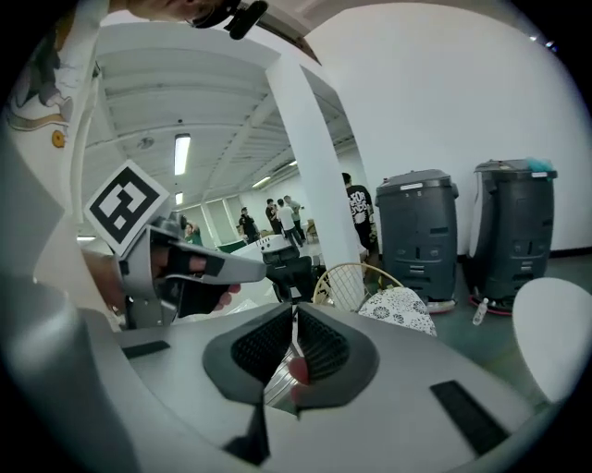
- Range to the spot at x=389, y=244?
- It's roughly 39.4 in from the lens.
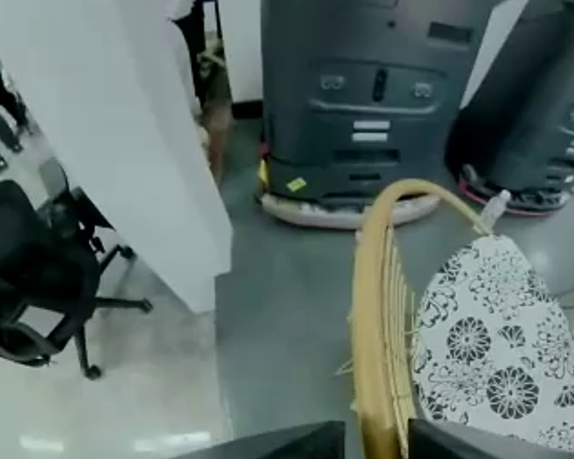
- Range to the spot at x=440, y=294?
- It's roughly 14.1 in from the lens.
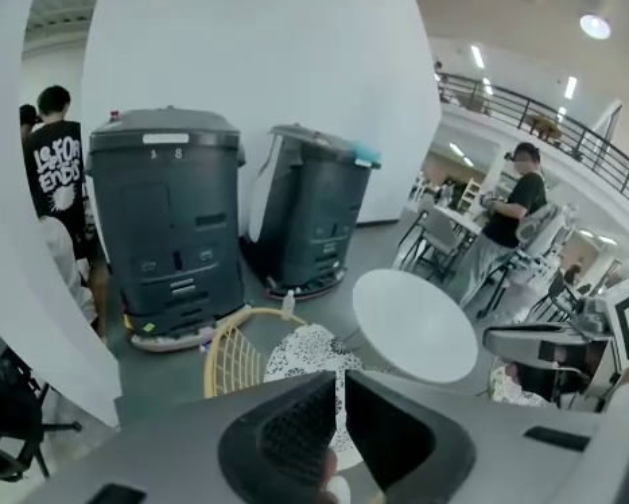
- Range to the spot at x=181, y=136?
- It's roughly 23.5 in from the lens.
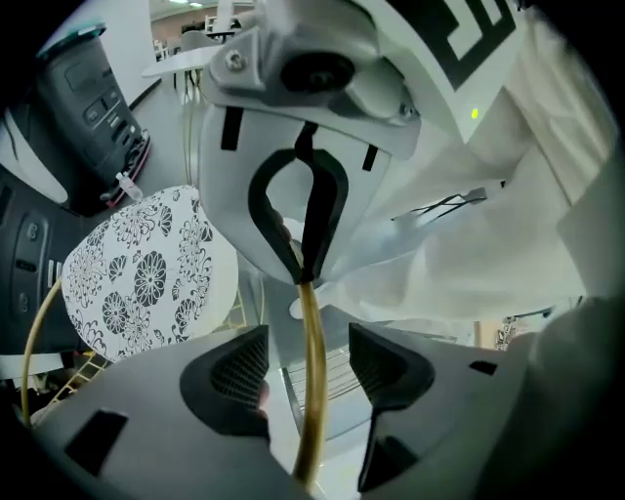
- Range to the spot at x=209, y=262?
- It's roughly 9.3 in from the lens.
